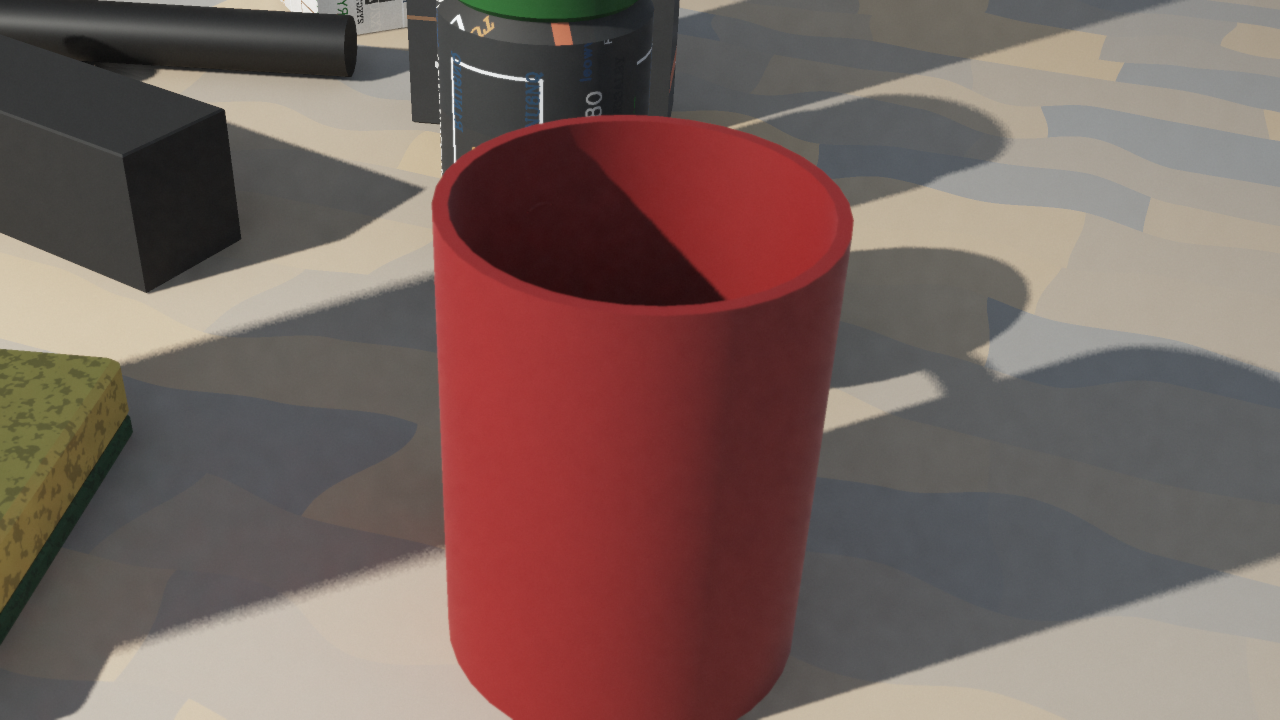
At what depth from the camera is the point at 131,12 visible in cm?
56.9

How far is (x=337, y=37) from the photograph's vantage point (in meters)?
0.567

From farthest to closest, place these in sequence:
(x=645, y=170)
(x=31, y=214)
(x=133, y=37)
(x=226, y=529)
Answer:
(x=133, y=37)
(x=31, y=214)
(x=226, y=529)
(x=645, y=170)

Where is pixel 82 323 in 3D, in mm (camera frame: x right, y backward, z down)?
(-167, -426, -11)

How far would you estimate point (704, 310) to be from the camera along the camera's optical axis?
0.242 meters

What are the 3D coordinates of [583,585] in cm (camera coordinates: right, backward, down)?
(-1.1, -27.6, 4.4)

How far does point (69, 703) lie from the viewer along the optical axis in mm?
305

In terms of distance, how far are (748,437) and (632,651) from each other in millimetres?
54

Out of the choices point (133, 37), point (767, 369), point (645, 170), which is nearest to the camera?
point (767, 369)

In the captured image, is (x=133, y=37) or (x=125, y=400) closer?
(x=125, y=400)

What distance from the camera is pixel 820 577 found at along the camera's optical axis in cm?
34.9

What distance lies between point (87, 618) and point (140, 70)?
0.321 metres

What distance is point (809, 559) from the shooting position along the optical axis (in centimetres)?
35.4

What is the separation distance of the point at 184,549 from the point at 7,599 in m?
0.042

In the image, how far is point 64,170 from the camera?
432 millimetres

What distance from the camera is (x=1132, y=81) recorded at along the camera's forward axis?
2.039 feet

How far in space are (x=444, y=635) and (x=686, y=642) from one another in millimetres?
68

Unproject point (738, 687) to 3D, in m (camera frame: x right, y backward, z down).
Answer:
(0.021, -0.303, 0.070)

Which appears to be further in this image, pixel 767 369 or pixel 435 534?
pixel 435 534

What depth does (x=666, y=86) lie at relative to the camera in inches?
21.01

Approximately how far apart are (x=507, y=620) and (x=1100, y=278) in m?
0.272

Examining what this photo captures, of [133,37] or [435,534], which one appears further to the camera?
[133,37]

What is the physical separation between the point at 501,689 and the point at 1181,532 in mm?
184
